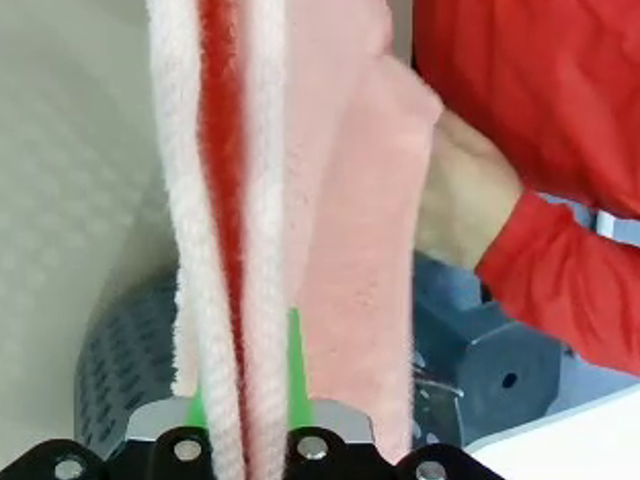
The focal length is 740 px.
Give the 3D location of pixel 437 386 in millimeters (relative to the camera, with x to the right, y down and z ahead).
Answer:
(222, 273, 1354)

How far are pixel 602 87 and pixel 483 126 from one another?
0.430ft

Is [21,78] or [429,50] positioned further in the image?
[429,50]

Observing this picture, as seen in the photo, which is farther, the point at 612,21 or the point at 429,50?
the point at 429,50

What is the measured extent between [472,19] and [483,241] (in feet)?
0.52

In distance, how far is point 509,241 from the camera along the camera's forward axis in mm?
505

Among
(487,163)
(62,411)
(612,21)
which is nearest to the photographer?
(612,21)

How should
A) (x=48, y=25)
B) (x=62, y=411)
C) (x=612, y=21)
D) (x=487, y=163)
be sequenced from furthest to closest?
(x=62, y=411)
(x=487, y=163)
(x=48, y=25)
(x=612, y=21)

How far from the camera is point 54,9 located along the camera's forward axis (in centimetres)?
45.2

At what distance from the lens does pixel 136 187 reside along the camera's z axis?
0.52 m

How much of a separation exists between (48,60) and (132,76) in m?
0.06

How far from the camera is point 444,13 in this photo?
54.0cm

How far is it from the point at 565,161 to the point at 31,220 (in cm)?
37.6

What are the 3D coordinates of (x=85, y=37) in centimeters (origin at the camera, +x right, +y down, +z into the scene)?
(-15.7, -13.5, 46.7)

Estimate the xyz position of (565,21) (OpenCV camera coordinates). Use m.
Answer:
(0.157, -0.133, 0.437)

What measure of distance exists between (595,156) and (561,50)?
0.241ft

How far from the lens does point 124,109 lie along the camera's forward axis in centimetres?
49.5

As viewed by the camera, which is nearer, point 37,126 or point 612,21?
point 612,21

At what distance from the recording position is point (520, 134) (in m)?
0.52

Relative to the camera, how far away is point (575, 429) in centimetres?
83.6

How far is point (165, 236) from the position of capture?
539 millimetres

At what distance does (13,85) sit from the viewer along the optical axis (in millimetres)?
457

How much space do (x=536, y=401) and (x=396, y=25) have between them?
1112mm
